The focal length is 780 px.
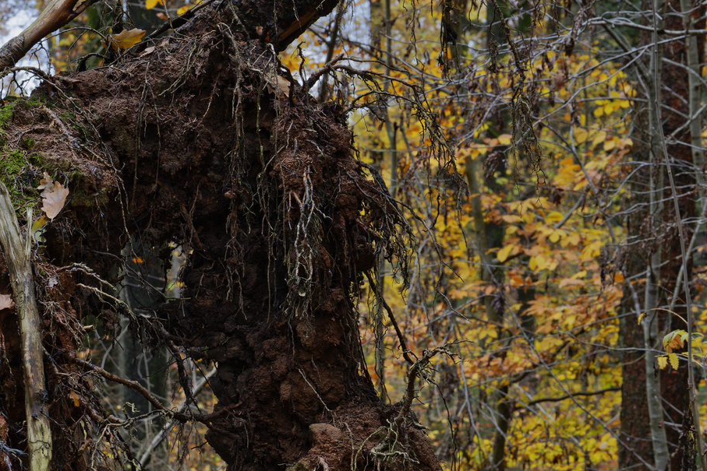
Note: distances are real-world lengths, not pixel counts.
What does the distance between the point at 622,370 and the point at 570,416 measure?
2028 millimetres

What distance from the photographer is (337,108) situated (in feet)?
12.8

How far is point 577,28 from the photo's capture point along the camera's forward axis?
5.01 meters

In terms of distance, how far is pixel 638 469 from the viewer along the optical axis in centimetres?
843

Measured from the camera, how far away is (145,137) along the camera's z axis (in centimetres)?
356

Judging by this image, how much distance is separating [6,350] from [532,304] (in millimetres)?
7242

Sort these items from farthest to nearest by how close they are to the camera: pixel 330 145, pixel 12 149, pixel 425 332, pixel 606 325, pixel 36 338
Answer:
pixel 606 325, pixel 425 332, pixel 330 145, pixel 12 149, pixel 36 338

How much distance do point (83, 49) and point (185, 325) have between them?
3.65 metres

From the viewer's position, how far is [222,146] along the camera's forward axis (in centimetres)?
364

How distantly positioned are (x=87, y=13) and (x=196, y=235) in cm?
189

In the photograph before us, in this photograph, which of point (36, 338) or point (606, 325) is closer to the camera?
point (36, 338)

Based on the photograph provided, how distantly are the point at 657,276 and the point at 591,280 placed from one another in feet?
7.98

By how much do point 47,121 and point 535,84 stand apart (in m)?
3.09

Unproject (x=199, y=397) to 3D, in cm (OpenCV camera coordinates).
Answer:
(-154, 161, 771)

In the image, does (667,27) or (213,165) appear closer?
(213,165)

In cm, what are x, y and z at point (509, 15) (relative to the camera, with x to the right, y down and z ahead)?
(100, -142, 507)

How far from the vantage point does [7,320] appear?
2.67 metres

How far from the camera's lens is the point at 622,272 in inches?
279

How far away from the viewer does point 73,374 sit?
2.76 m

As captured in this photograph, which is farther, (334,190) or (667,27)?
(667,27)

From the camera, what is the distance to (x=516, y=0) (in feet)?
22.6

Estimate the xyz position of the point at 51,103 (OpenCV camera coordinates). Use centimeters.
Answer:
(-138, -60, 341)

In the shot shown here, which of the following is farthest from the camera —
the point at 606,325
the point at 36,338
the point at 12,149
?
the point at 606,325
